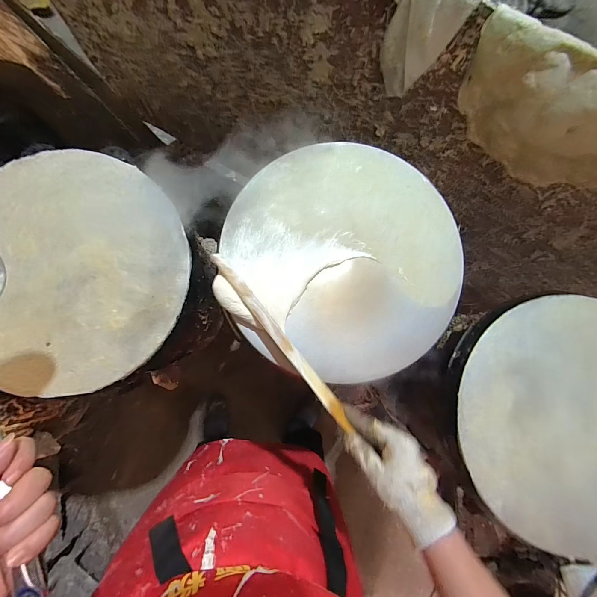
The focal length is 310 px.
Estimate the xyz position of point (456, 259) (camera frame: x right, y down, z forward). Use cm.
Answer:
(25.3, -6.3, 49.7)

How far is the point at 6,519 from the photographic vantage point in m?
0.23

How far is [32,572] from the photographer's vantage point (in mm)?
233

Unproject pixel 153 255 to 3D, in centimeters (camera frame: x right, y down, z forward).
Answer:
(-23.1, -6.9, 49.5)

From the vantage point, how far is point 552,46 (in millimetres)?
409

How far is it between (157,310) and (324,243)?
0.28 meters

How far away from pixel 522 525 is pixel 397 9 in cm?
77.3

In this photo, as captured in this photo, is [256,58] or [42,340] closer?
[42,340]

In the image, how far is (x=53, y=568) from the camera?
3.370 feet

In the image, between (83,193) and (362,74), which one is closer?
(83,193)

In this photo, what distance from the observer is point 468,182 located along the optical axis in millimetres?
684

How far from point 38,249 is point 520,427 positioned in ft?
2.60

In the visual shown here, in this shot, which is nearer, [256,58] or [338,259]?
[338,259]

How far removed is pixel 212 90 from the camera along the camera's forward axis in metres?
0.89

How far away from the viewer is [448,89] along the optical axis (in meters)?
0.53

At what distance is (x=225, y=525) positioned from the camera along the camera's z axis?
392mm

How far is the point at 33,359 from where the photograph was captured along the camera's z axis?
1.531ft

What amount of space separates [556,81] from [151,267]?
2.119 feet

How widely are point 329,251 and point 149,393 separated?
122.5 centimetres

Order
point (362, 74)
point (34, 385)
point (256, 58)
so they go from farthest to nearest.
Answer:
point (256, 58), point (362, 74), point (34, 385)

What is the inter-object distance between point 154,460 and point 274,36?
4.991ft

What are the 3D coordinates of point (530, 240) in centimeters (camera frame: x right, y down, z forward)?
(55.1, -13.7, 73.7)

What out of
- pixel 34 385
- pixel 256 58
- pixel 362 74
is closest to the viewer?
pixel 34 385
